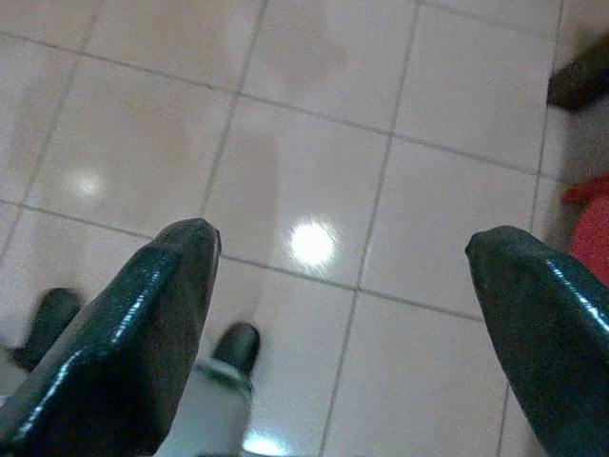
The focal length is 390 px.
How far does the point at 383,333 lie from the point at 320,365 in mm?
118

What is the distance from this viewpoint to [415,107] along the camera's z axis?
2.356 ft

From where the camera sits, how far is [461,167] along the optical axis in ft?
2.312

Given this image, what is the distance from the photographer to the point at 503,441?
0.633 m

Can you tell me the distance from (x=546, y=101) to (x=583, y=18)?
22.3 centimetres

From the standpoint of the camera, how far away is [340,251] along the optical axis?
66.1 cm

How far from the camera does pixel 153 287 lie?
0.065m

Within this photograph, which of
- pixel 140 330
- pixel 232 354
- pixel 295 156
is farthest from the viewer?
pixel 295 156

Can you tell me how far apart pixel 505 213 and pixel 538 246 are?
27.20 inches

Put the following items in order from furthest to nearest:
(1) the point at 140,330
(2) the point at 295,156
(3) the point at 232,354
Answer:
1. (2) the point at 295,156
2. (3) the point at 232,354
3. (1) the point at 140,330

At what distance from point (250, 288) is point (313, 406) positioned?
213 millimetres

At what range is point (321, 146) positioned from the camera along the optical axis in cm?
69.2

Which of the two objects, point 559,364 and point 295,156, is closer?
point 559,364

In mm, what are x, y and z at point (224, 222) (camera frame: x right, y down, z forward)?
(-136, -3, 659)

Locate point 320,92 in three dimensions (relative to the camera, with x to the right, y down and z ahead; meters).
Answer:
(0.029, -0.240, 0.709)

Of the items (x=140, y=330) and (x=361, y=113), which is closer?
(x=140, y=330)

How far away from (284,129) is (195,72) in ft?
0.640

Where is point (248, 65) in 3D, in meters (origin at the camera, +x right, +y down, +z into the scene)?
(-0.102, -0.292, 0.710)

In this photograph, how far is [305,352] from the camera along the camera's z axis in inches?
24.90

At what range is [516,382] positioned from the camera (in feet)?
0.267

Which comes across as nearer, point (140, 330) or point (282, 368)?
point (140, 330)

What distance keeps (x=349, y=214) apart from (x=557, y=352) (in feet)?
1.999

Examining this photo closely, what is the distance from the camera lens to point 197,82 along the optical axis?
69.9 centimetres
